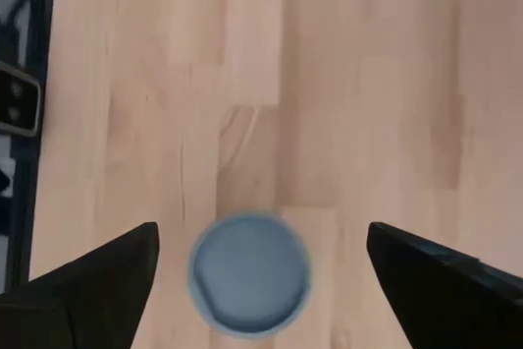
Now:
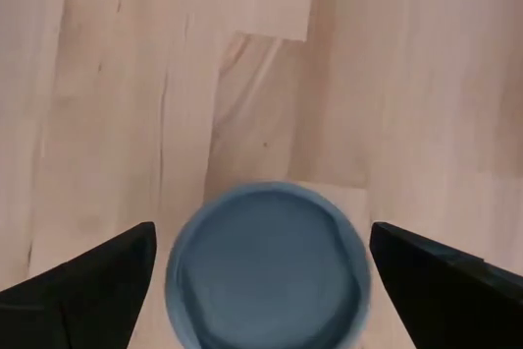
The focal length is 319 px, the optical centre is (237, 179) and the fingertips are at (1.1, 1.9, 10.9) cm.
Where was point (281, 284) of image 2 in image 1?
[258, 275]
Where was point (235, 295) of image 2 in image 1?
[230, 283]
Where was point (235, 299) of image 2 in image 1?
[231, 286]
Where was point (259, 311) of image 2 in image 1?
[246, 293]
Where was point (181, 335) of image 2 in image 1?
[199, 309]
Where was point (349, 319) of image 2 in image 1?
[299, 295]
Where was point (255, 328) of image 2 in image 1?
[245, 304]
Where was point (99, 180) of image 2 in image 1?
[140, 217]
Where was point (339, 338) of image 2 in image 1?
[293, 308]
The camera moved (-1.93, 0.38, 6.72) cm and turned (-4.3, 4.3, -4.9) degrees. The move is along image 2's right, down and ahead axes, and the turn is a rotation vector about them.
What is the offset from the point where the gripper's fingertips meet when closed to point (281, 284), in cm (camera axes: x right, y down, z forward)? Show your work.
Same point in image 1: (258, 275)
Lens distortion: small
Without the rotation = (258, 275) rotated by (4.3, -4.3, 4.9) degrees = (227, 250)
Shift in x = 227 − 281 = -54 px
Pixels from centre = 227 − 237 = -10 px
Depth = (focal length × move right − pixels from centre × move ahead) ÷ shift = (319 × (-1.93) − (-10) × 6.72) ÷ (-54) = (-615.67 − (-67.2)) ÷ (-54) = -548.47 ÷ (-54) = 10.2 cm
Right of the camera = (x − centre x) × depth ÷ focal length = (281 − 237) × 10.2 ÷ 319 = 1.4 cm
Down from the camera = (y − centre y) × depth ÷ focal length = (284 − 179) × 10.2 ÷ 319 = 3.4 cm
From the fingertips = (right, down, depth) − fingertips = (1.4, 3.4, 10.2) − (1.1, 1.9, 10.9) = (0.3, 1.5, -0.7) cm
Between the fingers? maybe
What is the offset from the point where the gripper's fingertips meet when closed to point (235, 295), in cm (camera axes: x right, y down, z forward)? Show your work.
Same point in image 1: (230, 283)
Lens distortion: small
Without the rotation = (230, 283) rotated by (4.3, -4.3, 4.9) degrees = (199, 256)
Shift in y = 256 − 295 = -39 px
Pixels from centre = 256 − 179 = 77 px
Depth = (focal length × move down − pixels from centre × move ahead) ÷ shift = (319 × 0.38 − 77 × 6.72) ÷ (-39) = (121.22 − 517.44) ÷ (-39) = -396.22 ÷ (-39) = 10.2 cm
Right of the camera = (x − centre x) × depth ÷ focal length = (235 − 237) × 10.2 ÷ 319 = -0.1 cm
Down from the camera = (y − centre y) × depth ÷ focal length = (295 − 179) × 10.2 ÷ 319 = 3.7 cm
From the fingertips = (right, down, depth) − fingertips = (-0.1, 3.7, 10.2) − (1.1, 1.9, 10.9) = (-1.2, 1.8, -0.7) cm
Between the fingers? maybe
